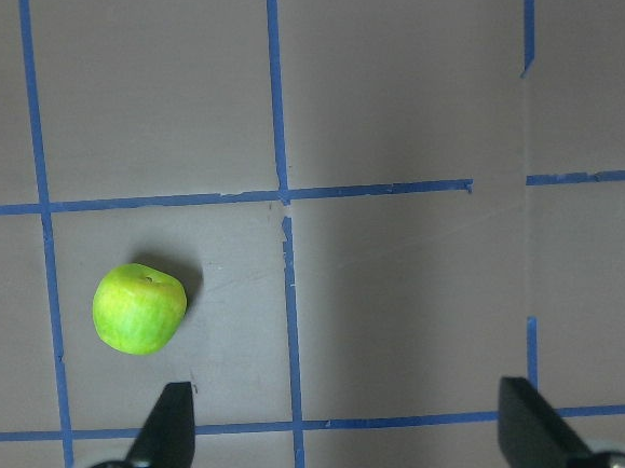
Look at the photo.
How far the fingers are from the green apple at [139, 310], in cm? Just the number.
31.5
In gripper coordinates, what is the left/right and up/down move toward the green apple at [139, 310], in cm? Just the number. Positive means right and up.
(-15.7, -5.9)
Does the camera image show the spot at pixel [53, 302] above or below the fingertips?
above
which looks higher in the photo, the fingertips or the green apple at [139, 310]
the green apple at [139, 310]
